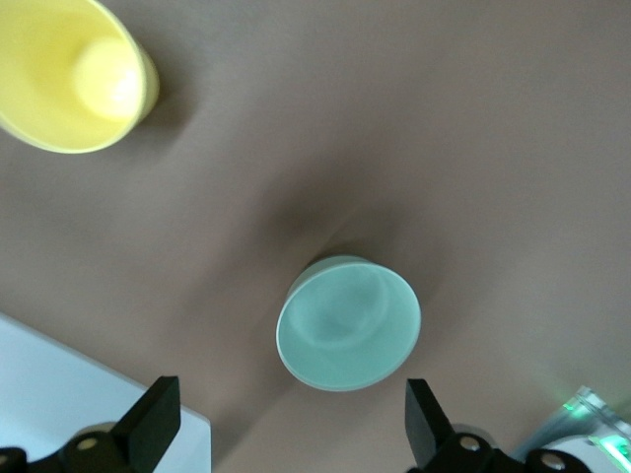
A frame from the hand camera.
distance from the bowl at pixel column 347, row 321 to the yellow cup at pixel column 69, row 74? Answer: Around 27.8 centimetres
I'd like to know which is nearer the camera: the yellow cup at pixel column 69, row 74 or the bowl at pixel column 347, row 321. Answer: The yellow cup
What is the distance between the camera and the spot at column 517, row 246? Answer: Around 35.6 centimetres
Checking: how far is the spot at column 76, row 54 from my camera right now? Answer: Around 23.7 centimetres
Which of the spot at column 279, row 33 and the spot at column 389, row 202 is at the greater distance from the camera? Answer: The spot at column 389, row 202
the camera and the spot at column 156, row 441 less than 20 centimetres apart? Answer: Yes
